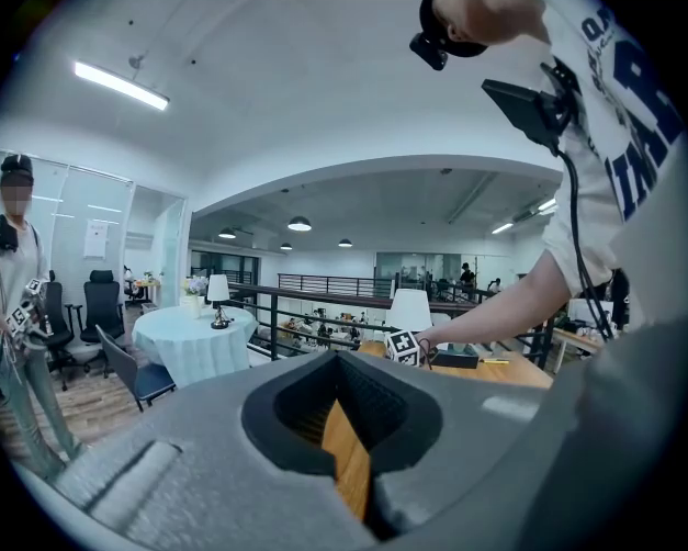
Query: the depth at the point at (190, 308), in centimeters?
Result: about 110.3 cm
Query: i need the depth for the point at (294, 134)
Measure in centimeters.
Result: about 154.5 cm
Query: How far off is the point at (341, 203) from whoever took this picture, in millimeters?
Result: about 4871 mm
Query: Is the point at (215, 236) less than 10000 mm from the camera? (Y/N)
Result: Y
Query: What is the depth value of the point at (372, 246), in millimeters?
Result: about 6151 mm
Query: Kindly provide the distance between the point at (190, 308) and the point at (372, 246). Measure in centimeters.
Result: about 576.1 cm
